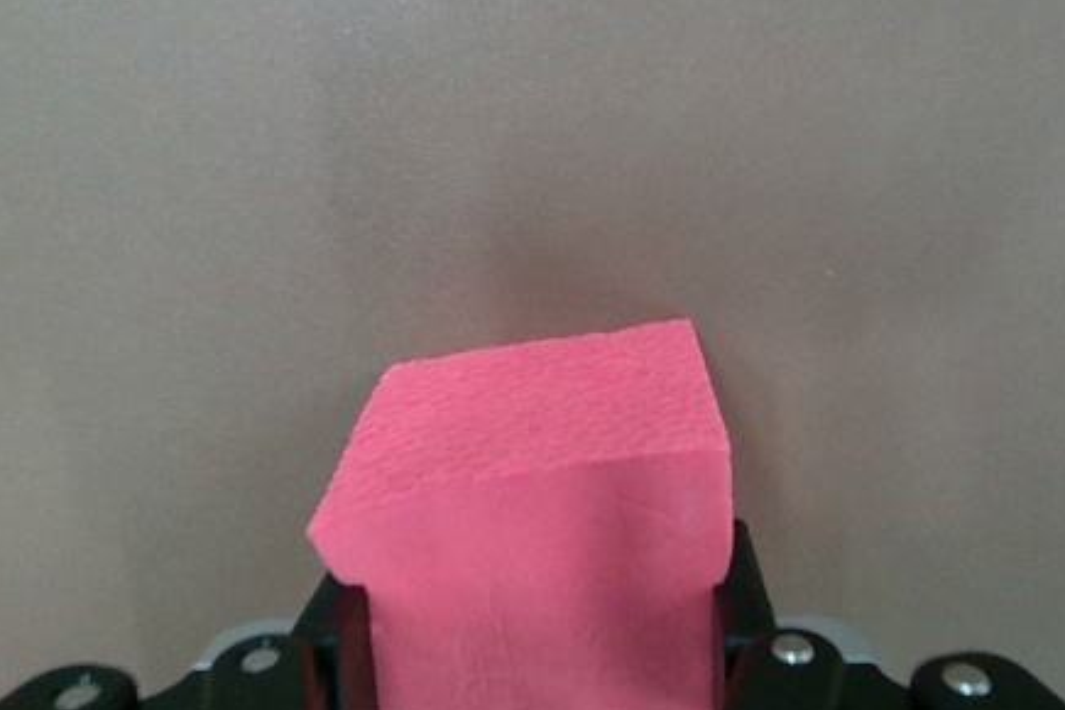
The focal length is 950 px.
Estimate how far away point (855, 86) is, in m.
0.18
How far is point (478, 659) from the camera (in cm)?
12.9
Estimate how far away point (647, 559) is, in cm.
12.7
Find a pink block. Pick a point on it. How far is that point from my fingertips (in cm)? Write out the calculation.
Where the fingertips would meet: at (550, 564), depth ≈ 16.4 cm
Pink block: at (527, 508), depth ≈ 12.5 cm
Forward = object depth - fingertip depth = 12.5 - 16.4 = -3.9 cm
Right of the fingertips ≈ 0.0 cm
Down from the fingertips ≈ -2.2 cm
Total distance = √(forward² + right² + down²) = √((-3.9)² + 0.0² + (-2.2)²) = 4.5 cm
